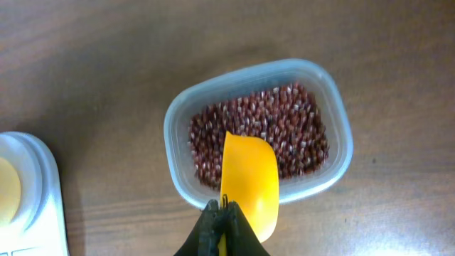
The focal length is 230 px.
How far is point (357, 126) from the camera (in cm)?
25.4
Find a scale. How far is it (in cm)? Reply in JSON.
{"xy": [40, 240], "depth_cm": 29.6}
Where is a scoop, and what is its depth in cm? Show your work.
Position in the image: (250, 167)
Opposite edges: (221, 185), (278, 189)
Span in the image = √((278 - 221)² + (189 - 185)²) = 57 px
Physical span ≈ 2.8 cm
Depth = focal length · physical span / span in the image = 230 · 2.8 / 57 = 11.3 cm
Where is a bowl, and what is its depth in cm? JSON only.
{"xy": [263, 77], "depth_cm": 21.4}
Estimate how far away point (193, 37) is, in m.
0.310
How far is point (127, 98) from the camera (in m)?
0.320
